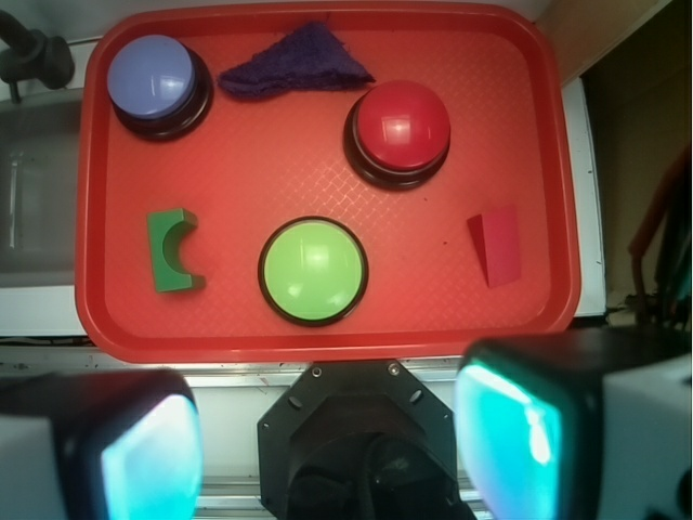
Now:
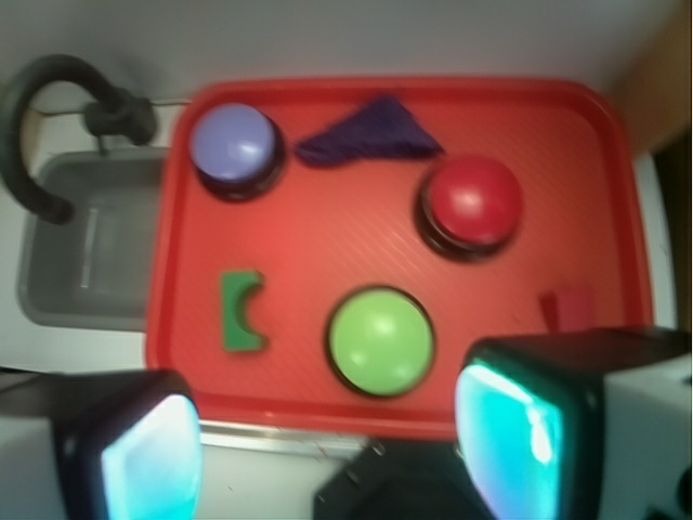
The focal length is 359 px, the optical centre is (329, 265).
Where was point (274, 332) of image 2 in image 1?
[210, 271]
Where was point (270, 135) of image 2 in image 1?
[192, 68]
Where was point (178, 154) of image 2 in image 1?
[93, 93]
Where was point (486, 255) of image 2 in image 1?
[416, 182]
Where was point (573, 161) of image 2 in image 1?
[501, 87]
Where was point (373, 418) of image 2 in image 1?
[311, 346]
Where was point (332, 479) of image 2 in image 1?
[275, 405]
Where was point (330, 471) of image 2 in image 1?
[273, 399]
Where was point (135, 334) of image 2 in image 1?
[67, 287]
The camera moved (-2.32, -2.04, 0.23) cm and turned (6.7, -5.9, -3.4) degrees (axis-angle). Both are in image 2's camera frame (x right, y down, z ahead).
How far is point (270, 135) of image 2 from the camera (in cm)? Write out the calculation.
Match in image 1: (192, 68)
Lens distortion: too large to triangulate
Estimated depth ~ 29.3 cm
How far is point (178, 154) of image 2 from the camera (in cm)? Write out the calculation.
Match in image 1: (93, 93)
Lens distortion: too large to triangulate
Estimated depth ~ 31.2 cm
